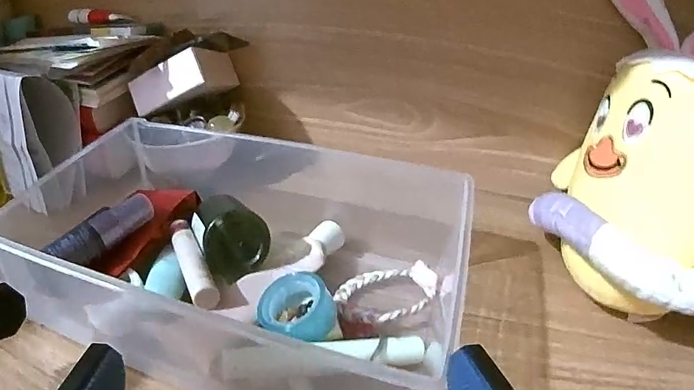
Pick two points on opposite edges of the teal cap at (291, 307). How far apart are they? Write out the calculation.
Real size ≈ 4.2 cm
Edges: (256, 307), (335, 307)
Size in pixels = 335 - 256 = 79 px
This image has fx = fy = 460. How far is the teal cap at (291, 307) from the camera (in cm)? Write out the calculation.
Distance = focal length * real size / size in pixels = 460 * 4.2 / 79 = 24.5 cm
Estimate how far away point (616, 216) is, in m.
0.21
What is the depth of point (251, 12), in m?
0.37
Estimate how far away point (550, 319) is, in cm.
26.1
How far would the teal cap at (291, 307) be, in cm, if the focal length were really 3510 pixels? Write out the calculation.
Distance = focal length * real size / size in pixels = 3510 * 4.2 / 79 = 186.6 cm
